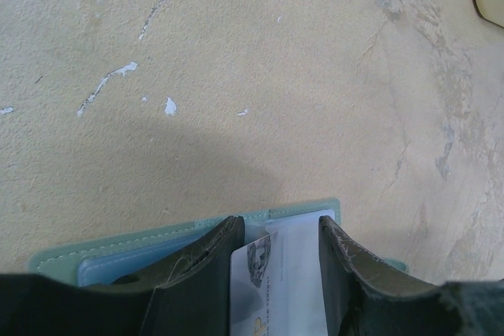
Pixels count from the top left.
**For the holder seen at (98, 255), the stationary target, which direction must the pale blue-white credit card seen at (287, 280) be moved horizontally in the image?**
Left.

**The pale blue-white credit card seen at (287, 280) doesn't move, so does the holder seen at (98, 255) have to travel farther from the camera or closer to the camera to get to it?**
Farther.

